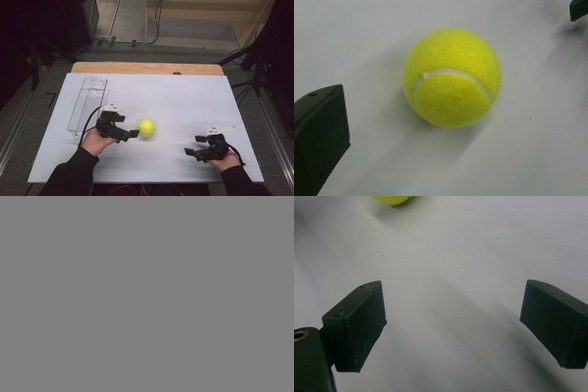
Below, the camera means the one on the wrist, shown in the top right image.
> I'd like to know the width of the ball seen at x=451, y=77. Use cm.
Something like 6.1 cm.
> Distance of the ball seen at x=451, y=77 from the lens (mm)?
It's 140 mm away.
